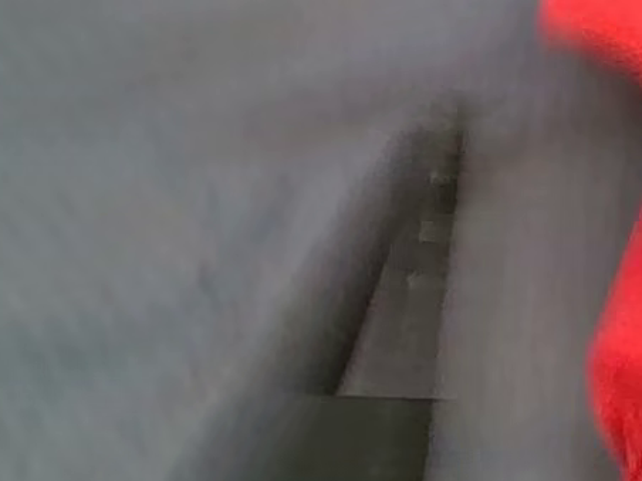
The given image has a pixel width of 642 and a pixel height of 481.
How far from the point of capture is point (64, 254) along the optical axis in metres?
0.253

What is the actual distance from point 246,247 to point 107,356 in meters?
0.041

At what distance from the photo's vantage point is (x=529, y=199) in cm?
21.4

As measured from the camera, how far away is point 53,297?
250 millimetres

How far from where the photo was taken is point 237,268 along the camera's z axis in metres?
0.232

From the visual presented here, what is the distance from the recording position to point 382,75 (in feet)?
0.773

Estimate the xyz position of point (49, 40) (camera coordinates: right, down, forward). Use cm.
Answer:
(-7.3, -5.7, 27.7)

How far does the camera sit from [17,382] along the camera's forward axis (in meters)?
0.246

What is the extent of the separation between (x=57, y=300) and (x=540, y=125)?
0.126 meters

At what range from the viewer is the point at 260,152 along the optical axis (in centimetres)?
24.1

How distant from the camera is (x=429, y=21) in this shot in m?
0.236

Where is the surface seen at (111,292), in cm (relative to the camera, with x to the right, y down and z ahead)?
(-4.8, 1.2, 24.4)

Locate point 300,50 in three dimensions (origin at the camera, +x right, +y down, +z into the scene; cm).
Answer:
(-0.5, -5.0, 24.7)

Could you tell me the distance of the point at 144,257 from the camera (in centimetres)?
24.4
